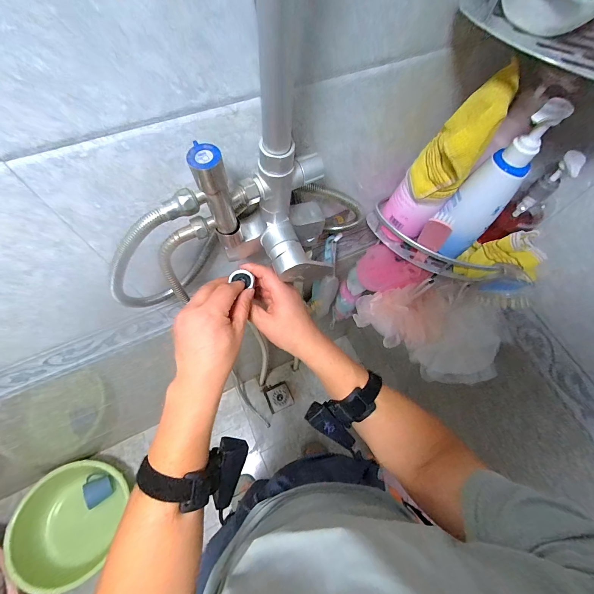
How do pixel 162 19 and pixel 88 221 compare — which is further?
pixel 88 221

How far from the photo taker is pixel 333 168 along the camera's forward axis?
383 millimetres

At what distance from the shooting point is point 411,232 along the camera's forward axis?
0.458m

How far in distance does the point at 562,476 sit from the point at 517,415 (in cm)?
11.5

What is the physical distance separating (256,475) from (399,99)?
4.384 ft

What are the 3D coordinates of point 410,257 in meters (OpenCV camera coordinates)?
(0.186, -0.066, 0.496)

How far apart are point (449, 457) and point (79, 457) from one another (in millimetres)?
1340

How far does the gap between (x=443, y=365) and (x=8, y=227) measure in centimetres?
63.0

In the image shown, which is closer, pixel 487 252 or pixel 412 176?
pixel 412 176

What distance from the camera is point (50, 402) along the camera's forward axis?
114.6cm

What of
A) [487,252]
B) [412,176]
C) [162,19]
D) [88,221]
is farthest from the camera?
[487,252]

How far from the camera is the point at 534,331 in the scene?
0.513 meters

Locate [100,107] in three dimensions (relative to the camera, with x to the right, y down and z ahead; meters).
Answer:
(-0.142, -0.137, 0.218)

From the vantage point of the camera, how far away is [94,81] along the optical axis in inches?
8.05

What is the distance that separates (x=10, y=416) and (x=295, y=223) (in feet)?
4.570

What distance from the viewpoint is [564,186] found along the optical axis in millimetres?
378

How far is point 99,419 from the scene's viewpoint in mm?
1183

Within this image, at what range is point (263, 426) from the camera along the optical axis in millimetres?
1294

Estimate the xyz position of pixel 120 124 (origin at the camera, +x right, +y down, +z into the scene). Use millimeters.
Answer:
(-136, -134, 234)

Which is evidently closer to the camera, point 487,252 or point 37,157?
point 37,157

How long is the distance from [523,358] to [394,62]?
0.542 m

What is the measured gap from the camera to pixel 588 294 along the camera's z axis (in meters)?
0.423

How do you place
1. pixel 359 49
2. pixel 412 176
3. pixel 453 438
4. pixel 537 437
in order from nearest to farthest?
pixel 359 49 → pixel 453 438 → pixel 412 176 → pixel 537 437
